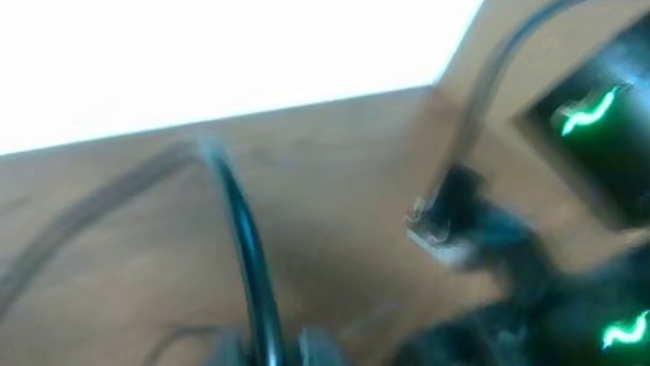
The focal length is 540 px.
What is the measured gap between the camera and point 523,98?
2.854ft

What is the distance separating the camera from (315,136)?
67.4 cm

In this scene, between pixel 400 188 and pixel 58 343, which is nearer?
pixel 58 343

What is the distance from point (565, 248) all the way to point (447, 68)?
15.52 inches

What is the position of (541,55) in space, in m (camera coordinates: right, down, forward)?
(0.325, -0.193, 0.833)

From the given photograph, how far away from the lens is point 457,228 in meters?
0.28

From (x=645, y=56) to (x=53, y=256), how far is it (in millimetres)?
399

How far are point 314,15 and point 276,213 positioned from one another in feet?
0.88

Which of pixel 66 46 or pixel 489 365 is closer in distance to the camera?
pixel 489 365

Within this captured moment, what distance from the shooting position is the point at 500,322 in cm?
23.4

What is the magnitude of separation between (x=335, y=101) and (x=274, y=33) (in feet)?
0.52

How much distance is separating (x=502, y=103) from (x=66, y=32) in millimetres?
680

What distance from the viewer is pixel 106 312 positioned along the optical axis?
38.6cm

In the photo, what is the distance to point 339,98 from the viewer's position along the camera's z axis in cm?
79.3

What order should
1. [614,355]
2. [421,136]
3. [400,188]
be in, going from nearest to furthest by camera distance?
[614,355]
[400,188]
[421,136]

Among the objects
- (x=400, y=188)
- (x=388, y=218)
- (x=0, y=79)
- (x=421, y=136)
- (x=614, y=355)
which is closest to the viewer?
(x=614, y=355)

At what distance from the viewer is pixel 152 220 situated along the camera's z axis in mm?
470

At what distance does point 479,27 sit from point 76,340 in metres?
0.78

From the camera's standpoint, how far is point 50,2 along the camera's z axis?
426 mm

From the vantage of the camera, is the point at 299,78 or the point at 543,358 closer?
the point at 543,358

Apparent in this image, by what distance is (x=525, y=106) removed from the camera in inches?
34.28

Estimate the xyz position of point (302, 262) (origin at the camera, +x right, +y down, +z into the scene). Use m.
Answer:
(-0.022, 0.075, 0.505)

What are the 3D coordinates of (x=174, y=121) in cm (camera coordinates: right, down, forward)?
(-17.1, -7.0, 59.4)
